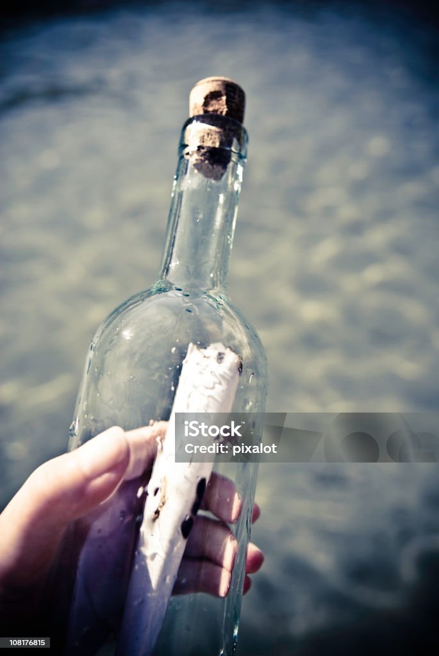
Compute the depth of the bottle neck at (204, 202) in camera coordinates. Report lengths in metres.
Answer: 0.28
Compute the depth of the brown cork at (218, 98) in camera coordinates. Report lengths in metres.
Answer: 0.28
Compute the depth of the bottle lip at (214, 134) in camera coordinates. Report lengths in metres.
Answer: 0.27
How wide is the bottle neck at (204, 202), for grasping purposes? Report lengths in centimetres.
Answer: 3
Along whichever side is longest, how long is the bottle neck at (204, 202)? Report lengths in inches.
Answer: 3
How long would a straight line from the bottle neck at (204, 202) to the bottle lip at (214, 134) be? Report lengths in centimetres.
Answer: 3
